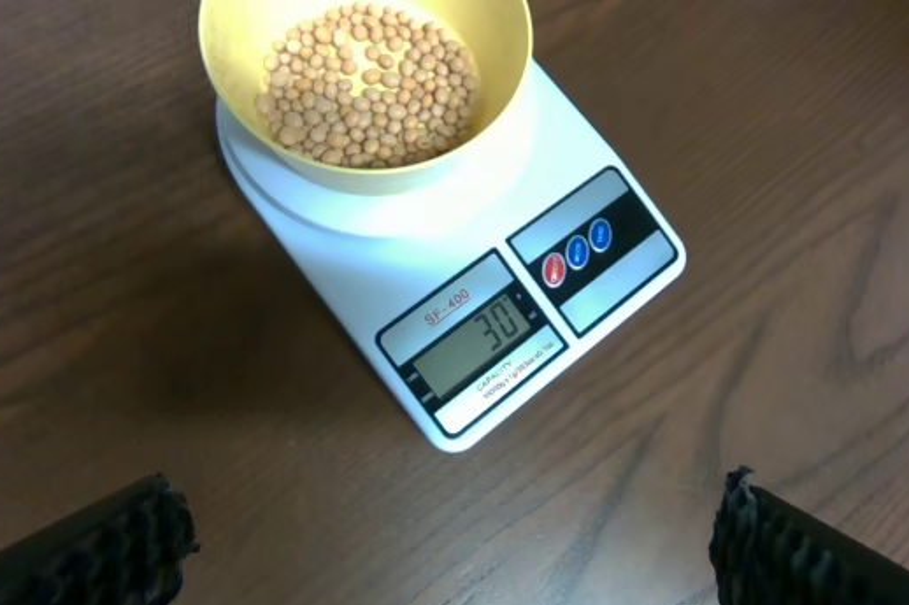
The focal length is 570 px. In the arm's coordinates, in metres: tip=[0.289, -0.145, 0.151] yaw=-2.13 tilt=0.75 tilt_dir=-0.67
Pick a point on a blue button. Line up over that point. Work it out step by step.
Blue button: pixel (576, 249)
Going straight down, the gripper lands at: (418, 497)
Error right in the picture ~ 0.069 m
Error up in the picture ~ 0.109 m
Picture right, in the arm's axes = (cos(yaw), sin(yaw)) = (cos(-2.13), sin(-2.13)) = (-0.531, -0.848)
Picture up, in the arm's axes = (-sin(yaw), cos(yaw)) = (0.848, -0.531)
Move = error right * picture right + error up * picture up = 0.069 * (-0.531, -0.848) + 0.109 * (0.848, -0.531) = (0.056, -0.116) m
Target = tip + move = (0.289, -0.145) + (0.056, -0.116) = (0.345, -0.261) m
Distance to move = sqrt(0.056**2 + (-0.116)**2) = 0.129 m
Lined up before the move (within 0.02 m)? 0.129 >= 0.02, so no
